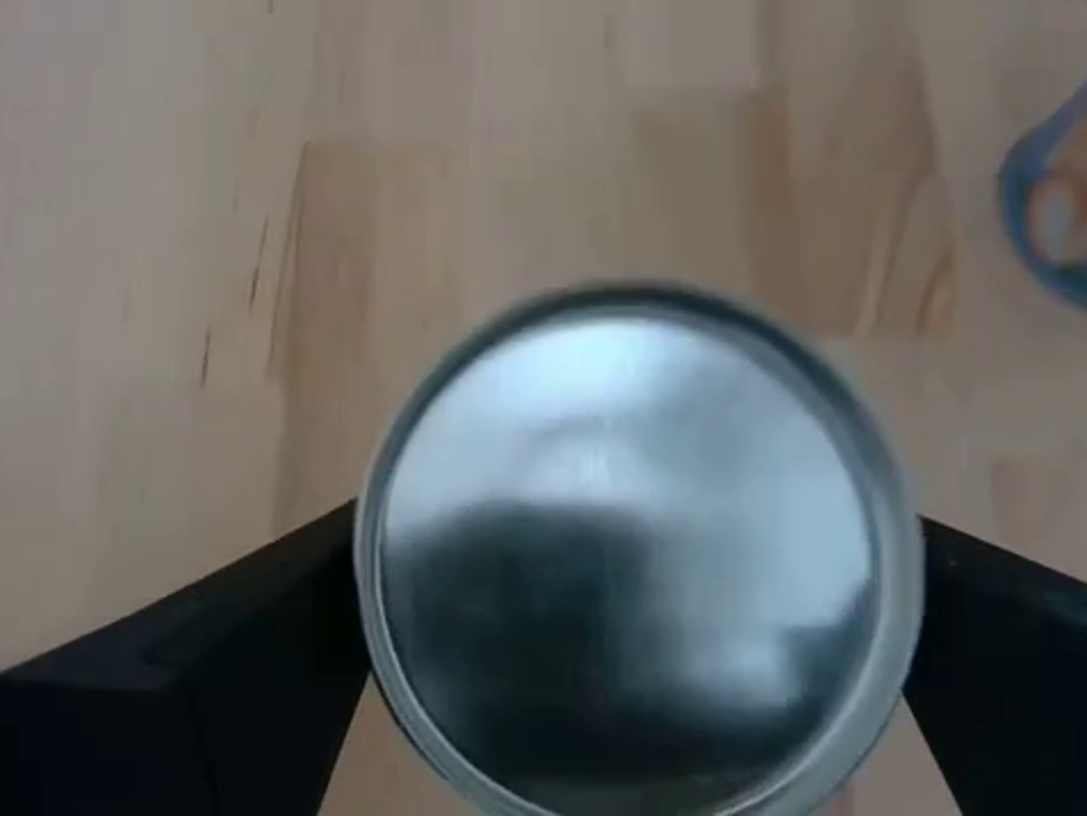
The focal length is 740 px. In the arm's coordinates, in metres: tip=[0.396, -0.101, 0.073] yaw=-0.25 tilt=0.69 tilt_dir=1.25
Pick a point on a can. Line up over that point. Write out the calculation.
Can: pixel (641, 539)
Spot straight below the gripper: (640, 541)
Gap right in the image ≈ -0.003 m
Gap up in the image ≈ -0.003 m
Image right, in the arm's axes = (cos(yaw), sin(yaw)) = (cos(-0.25), sin(-0.25)) = (0.969, -0.247)
Image up, in the arm's axes = (-sin(yaw), cos(yaw)) = (0.247, 0.969)
Move = gap right × image right + gap up × image up = -0.003 × (0.969, -0.247) + (-0.003) × (0.247, 0.969) = (-0.004, -0.002) m
Goal = tip + move = (0.396, -0.101) + (-0.004, -0.002) = (0.392, -0.103) m
Length of the move = √((-0.004)² + (-0.002)²) = 0.004 m
Already lined up (within 0.02 m)? 0.004 < 0.02, so yes
